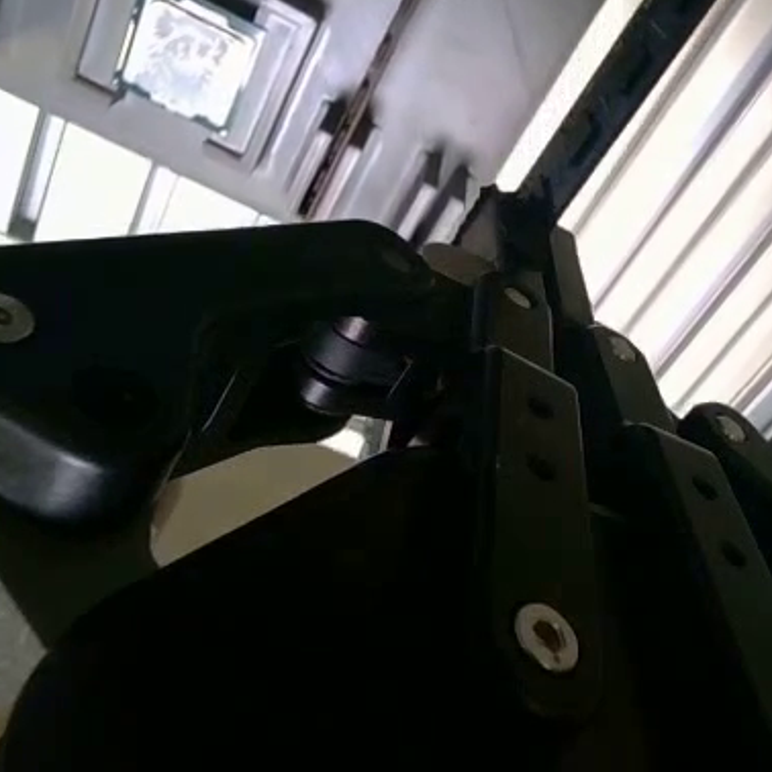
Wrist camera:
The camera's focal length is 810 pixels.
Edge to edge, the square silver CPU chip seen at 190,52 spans 3.6 cm.
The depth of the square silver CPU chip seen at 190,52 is 24.2 cm.
